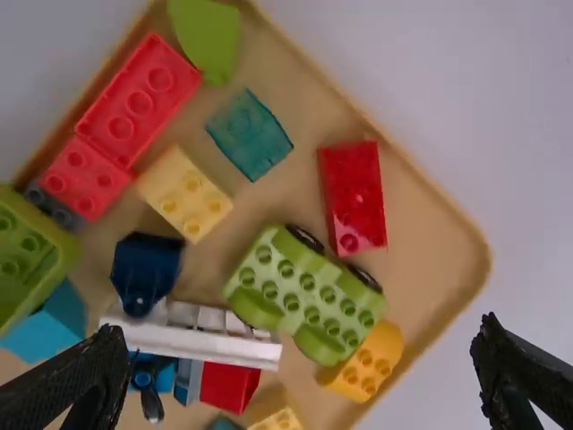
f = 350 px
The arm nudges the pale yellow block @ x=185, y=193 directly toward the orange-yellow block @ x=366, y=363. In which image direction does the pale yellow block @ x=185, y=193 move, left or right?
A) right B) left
A
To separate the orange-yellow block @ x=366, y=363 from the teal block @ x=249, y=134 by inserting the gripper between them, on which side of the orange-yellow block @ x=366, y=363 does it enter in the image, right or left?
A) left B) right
A
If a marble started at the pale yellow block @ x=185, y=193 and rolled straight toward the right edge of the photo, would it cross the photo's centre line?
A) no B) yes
B
